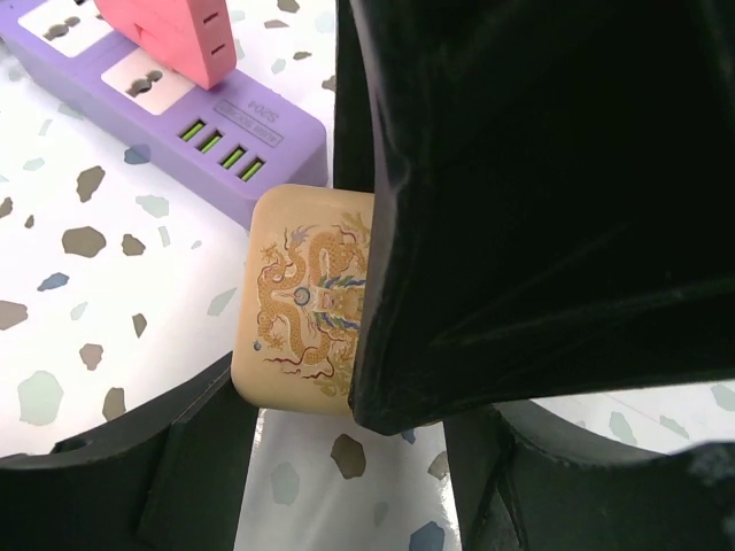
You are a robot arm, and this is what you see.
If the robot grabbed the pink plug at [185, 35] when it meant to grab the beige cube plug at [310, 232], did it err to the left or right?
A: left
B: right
A

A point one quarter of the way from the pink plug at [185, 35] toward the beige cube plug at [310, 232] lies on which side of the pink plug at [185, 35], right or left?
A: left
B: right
B

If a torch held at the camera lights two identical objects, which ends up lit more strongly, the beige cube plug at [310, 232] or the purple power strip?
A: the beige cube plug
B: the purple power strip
A

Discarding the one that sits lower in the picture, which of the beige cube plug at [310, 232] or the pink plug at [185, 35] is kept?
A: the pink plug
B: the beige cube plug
A

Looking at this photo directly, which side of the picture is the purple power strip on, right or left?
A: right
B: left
B

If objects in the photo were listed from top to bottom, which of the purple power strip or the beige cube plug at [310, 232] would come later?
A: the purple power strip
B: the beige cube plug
B

